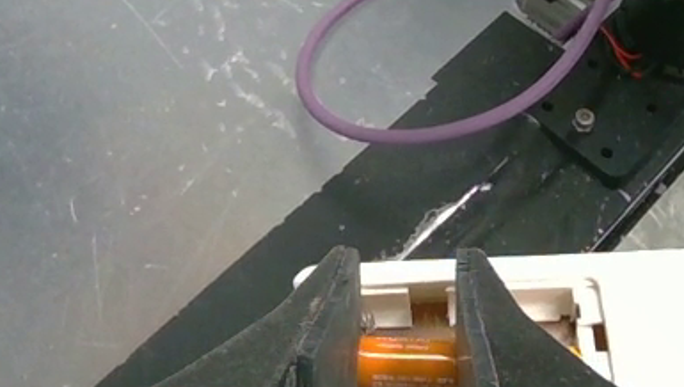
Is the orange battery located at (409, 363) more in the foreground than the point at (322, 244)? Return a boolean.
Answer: True
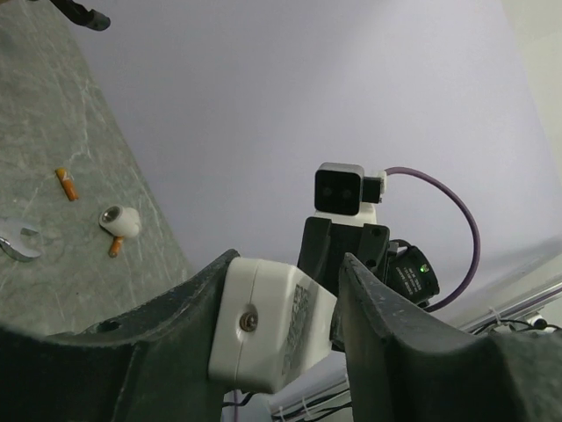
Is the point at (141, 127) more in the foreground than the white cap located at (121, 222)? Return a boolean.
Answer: False
